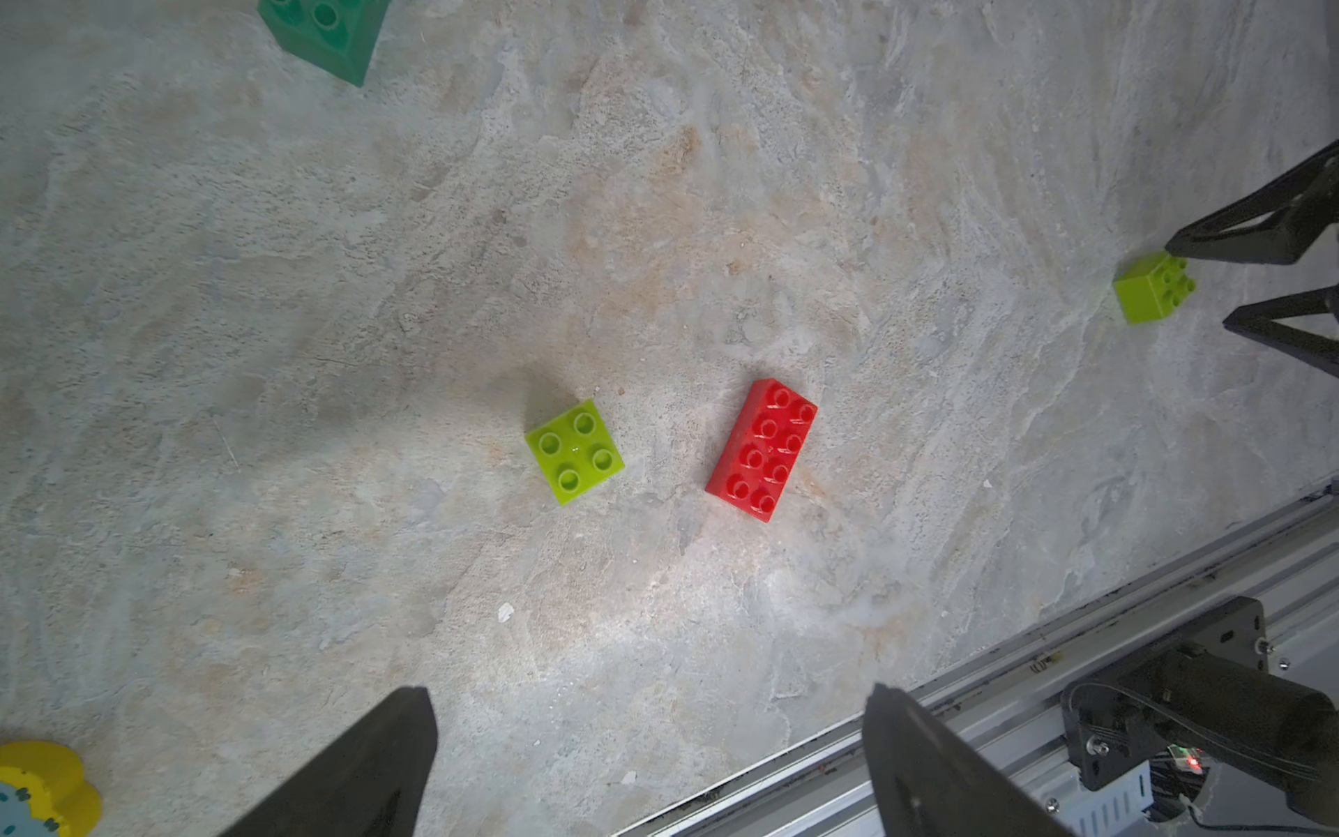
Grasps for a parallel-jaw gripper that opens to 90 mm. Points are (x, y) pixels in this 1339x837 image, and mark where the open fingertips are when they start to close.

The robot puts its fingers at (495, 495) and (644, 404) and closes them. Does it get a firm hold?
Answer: Yes

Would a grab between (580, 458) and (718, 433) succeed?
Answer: No

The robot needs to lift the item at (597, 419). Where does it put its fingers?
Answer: [[519, 477], [621, 417]]

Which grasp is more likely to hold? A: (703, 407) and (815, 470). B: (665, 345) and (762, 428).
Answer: A

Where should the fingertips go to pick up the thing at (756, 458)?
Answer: [[716, 423], [797, 470]]

